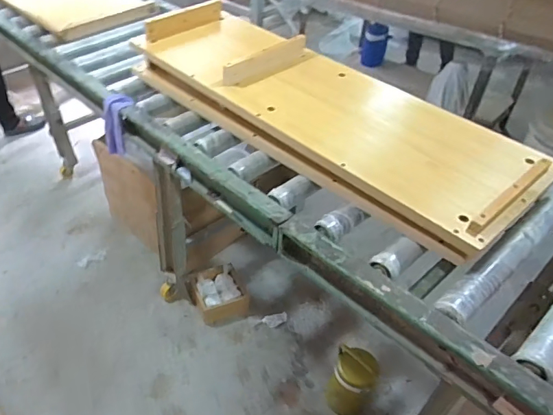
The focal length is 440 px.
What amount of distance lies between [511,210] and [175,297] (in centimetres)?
117.5

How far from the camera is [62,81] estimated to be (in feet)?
5.379

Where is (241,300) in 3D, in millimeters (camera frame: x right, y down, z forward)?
(-137, 352, 1646)

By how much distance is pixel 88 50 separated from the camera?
5.455 feet

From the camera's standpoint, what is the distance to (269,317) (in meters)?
1.662

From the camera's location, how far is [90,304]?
1661 millimetres

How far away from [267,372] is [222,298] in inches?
12.53

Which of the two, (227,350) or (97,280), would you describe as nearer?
(227,350)

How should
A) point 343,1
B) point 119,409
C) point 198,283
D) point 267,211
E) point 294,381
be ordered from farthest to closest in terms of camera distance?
point 343,1
point 198,283
point 294,381
point 119,409
point 267,211

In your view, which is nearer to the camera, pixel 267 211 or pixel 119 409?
pixel 267 211

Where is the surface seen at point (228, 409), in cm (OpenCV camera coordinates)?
(-15.9, 66.2, 139.1)

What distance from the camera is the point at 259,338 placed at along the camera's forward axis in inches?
62.94

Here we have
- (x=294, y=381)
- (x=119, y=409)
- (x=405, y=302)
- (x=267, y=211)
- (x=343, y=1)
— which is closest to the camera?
(x=405, y=302)

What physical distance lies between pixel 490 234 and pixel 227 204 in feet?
1.943

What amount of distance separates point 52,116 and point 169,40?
3.017 ft

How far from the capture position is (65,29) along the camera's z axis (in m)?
1.714

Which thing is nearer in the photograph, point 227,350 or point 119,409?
point 119,409

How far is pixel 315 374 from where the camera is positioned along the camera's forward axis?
1559 millimetres

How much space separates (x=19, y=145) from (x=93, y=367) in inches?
58.80

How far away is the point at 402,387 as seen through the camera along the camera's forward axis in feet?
4.969

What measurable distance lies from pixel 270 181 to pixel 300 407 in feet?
2.785

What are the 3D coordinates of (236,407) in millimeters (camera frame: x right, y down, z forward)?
(-135, 655, 1400)

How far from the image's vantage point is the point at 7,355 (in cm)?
152.4
